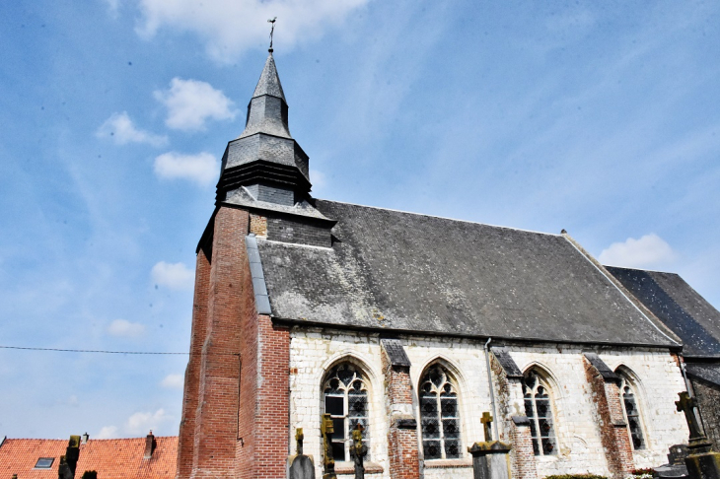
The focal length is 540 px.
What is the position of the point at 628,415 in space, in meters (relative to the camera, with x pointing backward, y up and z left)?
(-16.39, -5.37, -8.20)

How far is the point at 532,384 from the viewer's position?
15.4 m

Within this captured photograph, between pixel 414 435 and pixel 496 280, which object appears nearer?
pixel 414 435

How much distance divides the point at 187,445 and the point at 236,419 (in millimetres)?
2225

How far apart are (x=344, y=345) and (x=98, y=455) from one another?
2245 cm

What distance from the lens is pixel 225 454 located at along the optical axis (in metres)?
12.7

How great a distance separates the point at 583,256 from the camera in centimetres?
2188

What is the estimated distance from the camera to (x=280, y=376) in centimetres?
1193

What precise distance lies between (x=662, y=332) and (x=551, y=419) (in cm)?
579

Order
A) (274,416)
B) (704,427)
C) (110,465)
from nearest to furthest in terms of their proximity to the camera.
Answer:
1. (274,416)
2. (704,427)
3. (110,465)

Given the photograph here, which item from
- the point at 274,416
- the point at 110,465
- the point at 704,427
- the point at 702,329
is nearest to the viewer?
the point at 274,416

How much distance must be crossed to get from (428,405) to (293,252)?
550cm

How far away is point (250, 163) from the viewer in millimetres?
16297

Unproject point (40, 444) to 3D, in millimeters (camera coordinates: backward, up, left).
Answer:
(-29328, -11176, 17425)

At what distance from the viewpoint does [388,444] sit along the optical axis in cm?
1248

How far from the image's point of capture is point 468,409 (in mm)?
13953

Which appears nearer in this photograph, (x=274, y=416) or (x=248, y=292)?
(x=274, y=416)

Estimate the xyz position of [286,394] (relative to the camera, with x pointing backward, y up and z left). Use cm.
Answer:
(-1181, -342, 162)

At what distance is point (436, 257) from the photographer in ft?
59.1

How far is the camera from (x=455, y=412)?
46.0 feet

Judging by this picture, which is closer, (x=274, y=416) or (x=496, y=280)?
(x=274, y=416)

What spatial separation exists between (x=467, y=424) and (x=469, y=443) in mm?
455

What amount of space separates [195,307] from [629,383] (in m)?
13.6
